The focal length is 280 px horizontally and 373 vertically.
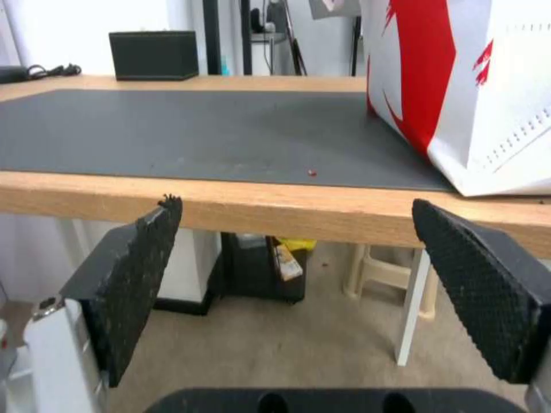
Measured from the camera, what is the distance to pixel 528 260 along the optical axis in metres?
0.081

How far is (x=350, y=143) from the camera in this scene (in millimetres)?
353

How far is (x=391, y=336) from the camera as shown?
111.7cm

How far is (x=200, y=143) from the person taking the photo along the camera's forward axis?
0.364m

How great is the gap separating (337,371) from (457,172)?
3.001 ft

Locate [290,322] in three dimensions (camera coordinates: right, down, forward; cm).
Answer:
(5.6, 37.2, 118.0)

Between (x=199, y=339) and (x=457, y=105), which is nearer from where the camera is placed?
(x=457, y=105)

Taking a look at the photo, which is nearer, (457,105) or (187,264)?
(457,105)

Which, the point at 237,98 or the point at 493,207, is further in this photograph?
the point at 237,98

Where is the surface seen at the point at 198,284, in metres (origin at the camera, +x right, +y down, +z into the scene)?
(-0.333, 0.251, 1.173)

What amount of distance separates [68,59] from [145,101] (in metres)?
0.606

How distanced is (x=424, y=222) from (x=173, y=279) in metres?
1.204

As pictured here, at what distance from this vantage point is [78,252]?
3.865 feet

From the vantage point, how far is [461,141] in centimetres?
23.1

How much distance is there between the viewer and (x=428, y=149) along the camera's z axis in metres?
0.252

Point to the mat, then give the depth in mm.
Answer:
(189,135), 394 mm

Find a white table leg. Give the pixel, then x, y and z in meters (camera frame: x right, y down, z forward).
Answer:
[410, 306], at (0.445, 0.256, 0.932)

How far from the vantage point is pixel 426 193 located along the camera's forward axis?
0.255 m
